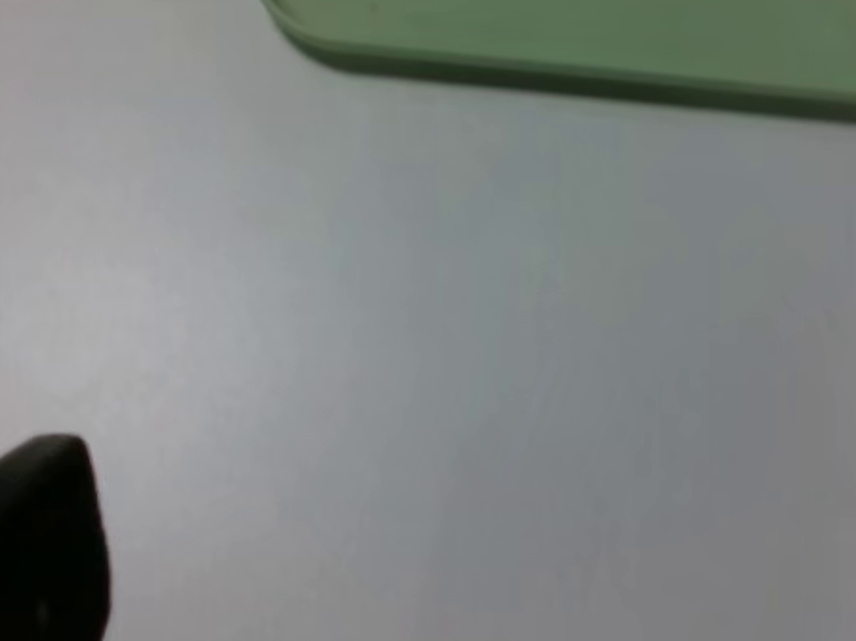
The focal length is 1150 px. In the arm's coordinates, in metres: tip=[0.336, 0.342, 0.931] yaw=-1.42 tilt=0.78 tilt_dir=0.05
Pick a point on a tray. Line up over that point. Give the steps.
Tray: at (654, 92)
Going straight down, the gripper lands at: (468, 608)
Gap right in the picture: about 0.060 m
Gap up in the picture: about 0.159 m
Picture right, in the arm's axes = (cos(yaw), sin(yaw)) = (cos(-1.42), sin(-1.42)) = (0.150, -0.989)
Picture up, in the arm's axes = (-sin(yaw), cos(yaw)) = (0.989, 0.150)
Move = gap right * picture right + gap up * picture up = 0.060 * (0.150, -0.989) + 0.159 * (0.989, 0.150) = (0.166, -0.035) m
New position = tip + move = (0.336, 0.342) + (0.166, -0.035) = (0.502, 0.307) m
Length of the move = sqrt(0.166^2 + (-0.035)^2) = 0.170 m
Already lined up (within 0.02 m)? 0.170 >= 0.02, so no
